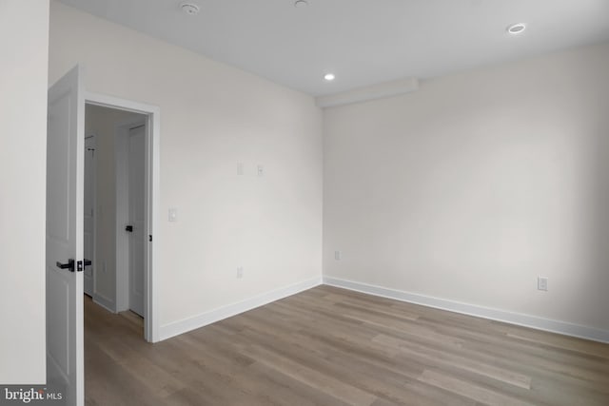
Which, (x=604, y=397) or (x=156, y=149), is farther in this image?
(x=156, y=149)

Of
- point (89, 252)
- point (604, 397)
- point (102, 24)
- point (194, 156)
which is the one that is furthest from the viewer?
point (89, 252)

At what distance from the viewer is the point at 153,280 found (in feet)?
9.54

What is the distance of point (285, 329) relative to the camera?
3.21m

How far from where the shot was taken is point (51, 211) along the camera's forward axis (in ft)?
6.92

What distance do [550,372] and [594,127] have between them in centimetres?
216

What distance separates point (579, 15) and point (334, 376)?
10.8 feet

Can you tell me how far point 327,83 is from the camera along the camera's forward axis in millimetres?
4125

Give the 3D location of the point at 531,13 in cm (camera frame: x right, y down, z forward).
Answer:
(172, -144, 250)

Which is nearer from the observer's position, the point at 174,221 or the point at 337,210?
the point at 174,221

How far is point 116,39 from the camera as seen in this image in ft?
8.79

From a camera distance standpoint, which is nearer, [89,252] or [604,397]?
[604,397]

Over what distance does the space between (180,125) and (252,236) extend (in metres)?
1.45

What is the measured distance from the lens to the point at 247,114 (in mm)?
3754

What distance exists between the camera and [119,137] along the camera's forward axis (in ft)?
12.2

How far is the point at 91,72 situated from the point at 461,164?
3624 millimetres

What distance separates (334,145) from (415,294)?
2.28m

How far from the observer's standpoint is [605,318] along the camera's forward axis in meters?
2.95

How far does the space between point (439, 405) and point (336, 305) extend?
6.37 feet

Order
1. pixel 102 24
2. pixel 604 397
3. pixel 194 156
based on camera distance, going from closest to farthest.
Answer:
pixel 604 397 → pixel 102 24 → pixel 194 156

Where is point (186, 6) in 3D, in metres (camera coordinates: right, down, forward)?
(-0.85, -1.43, 2.39)

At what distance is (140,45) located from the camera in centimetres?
282

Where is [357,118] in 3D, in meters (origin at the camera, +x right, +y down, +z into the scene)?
(0.72, -1.16, 4.49)
